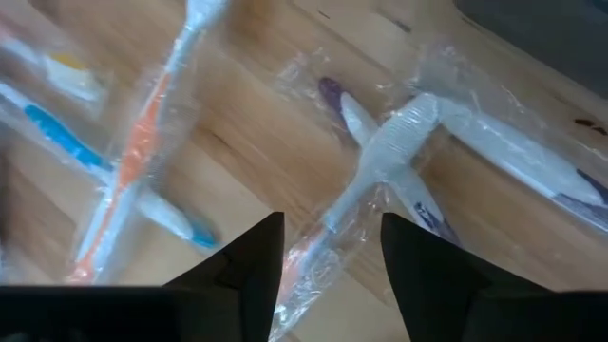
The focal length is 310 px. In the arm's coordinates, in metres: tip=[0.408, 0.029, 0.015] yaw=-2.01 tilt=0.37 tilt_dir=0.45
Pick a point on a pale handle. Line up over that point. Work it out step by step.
Pale handle: at (370, 176)
Going straight down, the gripper lands at: (345, 207)
Offset right in the image ≈ 0.010 m
Offset up in the image ≈ 0.015 m
Image right, in the arm's axes = (cos(yaw), sin(yaw)) = (cos(-2.01), sin(-2.01)) = (-0.425, -0.905)
Image up, in the arm's axes = (-sin(yaw), cos(yaw)) = (0.905, -0.425)
Move = offset right · image right + offset up · image up = 0.010 · (-0.425, -0.905) + 0.015 · (0.905, -0.425) = (0.009, -0.015) m
Target = tip + move = (0.408, 0.029) + (0.009, -0.015) = (0.417, 0.014) m
Length of the move = √(0.009² + (-0.015)²) = 0.017 m
Lined up to begin with (within 0.02 m)? 0.017 < 0.02, so yes
